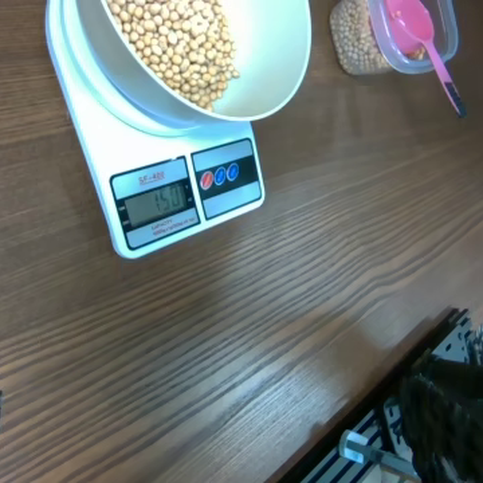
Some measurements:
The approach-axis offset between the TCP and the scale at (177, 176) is 25.1 cm.
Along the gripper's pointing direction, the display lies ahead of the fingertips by 23.3 cm.
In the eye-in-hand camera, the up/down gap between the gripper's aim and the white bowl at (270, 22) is 7.8 cm up.
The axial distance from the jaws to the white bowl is 29.5 cm.
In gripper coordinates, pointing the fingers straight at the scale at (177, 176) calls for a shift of 2.5 cm left and 2.9 cm down.
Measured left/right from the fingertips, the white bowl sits 4.5 cm right.
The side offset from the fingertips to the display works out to 3.9 cm left.
